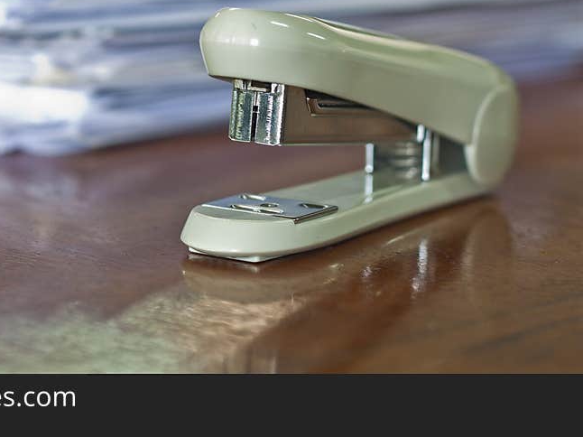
The estimated depth of the stapler @ (348,103) from the camera is 0.450 meters.
Between the spot at pixel (29,341) and the stapler base, the one that lies farther from the camera is the stapler base.
Looking through the camera, the chrome anvil plate is about 0.438 meters away.
Between the spot at pixel (379,306) and the spot at pixel (156,7), the one that comes first in depth is the spot at pixel (379,306).
The camera sees the spot at pixel (130,138) at a depth of 0.571 meters.
